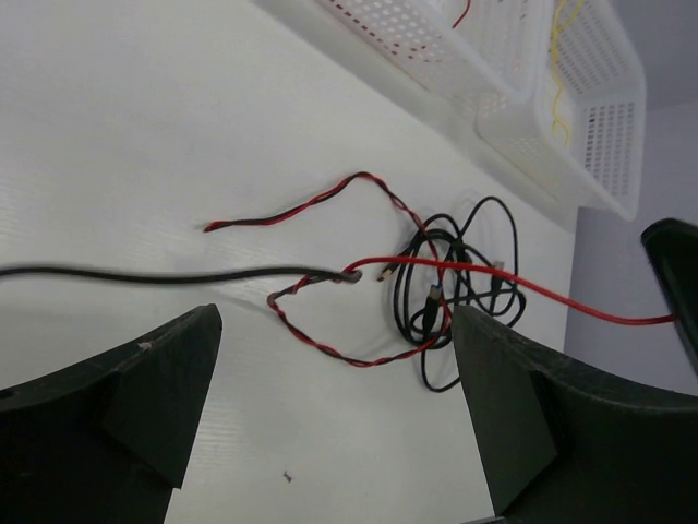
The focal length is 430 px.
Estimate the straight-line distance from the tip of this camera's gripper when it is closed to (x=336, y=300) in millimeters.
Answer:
248

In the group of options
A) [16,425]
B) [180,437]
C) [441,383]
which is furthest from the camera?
[441,383]

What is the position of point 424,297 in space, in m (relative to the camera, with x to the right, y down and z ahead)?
(0.082, 0.033, 0.482)

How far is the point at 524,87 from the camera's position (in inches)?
17.02

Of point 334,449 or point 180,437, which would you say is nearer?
point 180,437

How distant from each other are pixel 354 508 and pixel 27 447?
1.335 feet

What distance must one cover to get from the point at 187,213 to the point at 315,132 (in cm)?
14.1

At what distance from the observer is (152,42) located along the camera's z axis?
290 mm

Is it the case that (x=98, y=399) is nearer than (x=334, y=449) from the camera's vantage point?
Yes

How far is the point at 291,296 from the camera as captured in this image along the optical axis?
0.36 m

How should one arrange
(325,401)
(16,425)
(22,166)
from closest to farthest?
(16,425) < (22,166) < (325,401)

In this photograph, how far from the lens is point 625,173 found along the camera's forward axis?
2.210 feet

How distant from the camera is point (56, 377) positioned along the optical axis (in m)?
0.09

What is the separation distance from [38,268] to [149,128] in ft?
0.37

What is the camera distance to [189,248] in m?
0.31

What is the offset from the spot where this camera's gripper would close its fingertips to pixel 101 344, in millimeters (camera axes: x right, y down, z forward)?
(-154, 32, 120)

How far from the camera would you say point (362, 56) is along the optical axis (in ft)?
1.38

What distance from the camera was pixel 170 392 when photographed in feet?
0.37

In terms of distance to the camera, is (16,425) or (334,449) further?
(334,449)

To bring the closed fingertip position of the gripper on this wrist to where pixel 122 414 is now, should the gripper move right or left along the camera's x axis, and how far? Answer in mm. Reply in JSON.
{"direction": "left", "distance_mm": 42}

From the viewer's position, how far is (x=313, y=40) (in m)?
0.38

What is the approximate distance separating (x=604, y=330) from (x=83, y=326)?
771mm

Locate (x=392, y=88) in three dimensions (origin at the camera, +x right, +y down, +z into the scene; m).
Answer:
(0.042, -0.188, 0.447)

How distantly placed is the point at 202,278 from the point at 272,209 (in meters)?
0.08

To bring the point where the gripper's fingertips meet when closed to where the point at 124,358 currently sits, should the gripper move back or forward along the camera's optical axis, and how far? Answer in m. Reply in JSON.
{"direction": "back", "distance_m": 0.052}

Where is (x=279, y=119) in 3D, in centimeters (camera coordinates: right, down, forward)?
(-6.1, -12.5, 35.7)

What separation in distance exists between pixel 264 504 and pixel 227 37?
0.37 metres
